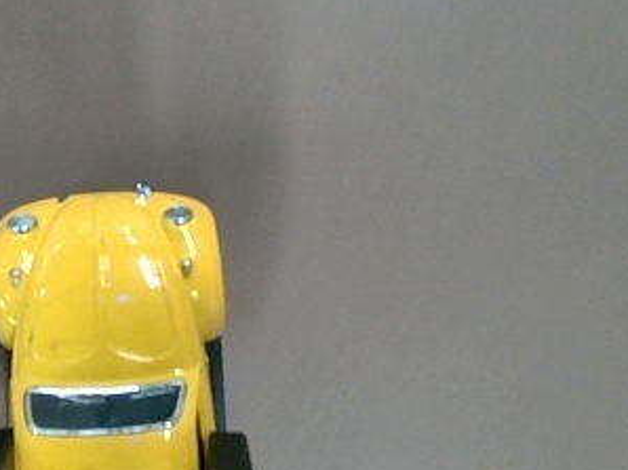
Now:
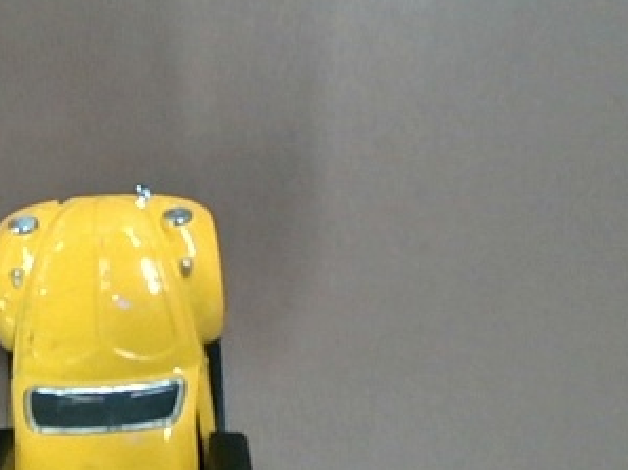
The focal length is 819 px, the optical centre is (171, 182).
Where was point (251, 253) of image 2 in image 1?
[230, 40]
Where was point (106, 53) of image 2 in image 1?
out of view
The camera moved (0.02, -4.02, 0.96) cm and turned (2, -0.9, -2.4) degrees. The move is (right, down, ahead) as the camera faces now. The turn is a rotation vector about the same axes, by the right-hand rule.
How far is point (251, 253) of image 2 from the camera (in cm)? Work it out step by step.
Same point in image 1: (230, 40)
Lens distortion: small
Without the rotation = (230, 40) rotated by (-2, 0.9, 2.4) degrees = (248, 72)
Parallax in y = 72 − 253 = -181 px
Pixels from centre = 72 − 182 = -110 px
Depth = (focal length × move down − pixels from centre × move ahead) ÷ parallax = (819 × (-4.02) − (-110) × 0.96) ÷ (-181) = (-3292.38 − (-105.6)) ÷ (-181) = -3186.78 ÷ (-181) = 17.6 cm
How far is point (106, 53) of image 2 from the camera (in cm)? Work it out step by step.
Same point in image 1: out of view, so can't triangulate
Depth ≈ 17.5 cm
